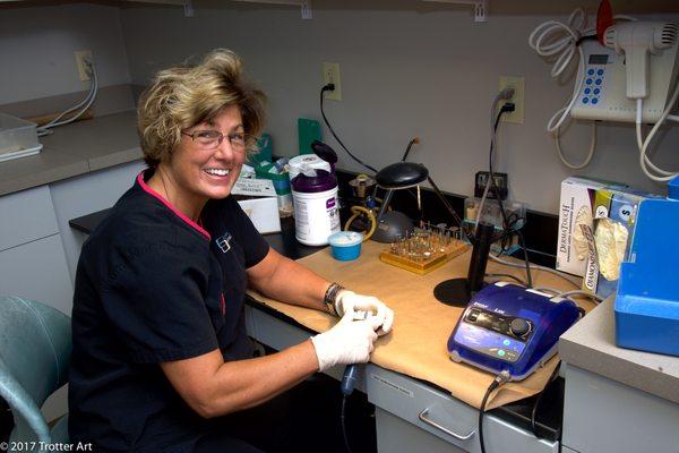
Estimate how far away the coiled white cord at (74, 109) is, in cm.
281.8
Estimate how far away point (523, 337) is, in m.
1.14
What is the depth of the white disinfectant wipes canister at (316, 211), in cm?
170.1
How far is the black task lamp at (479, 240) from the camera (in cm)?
140.2
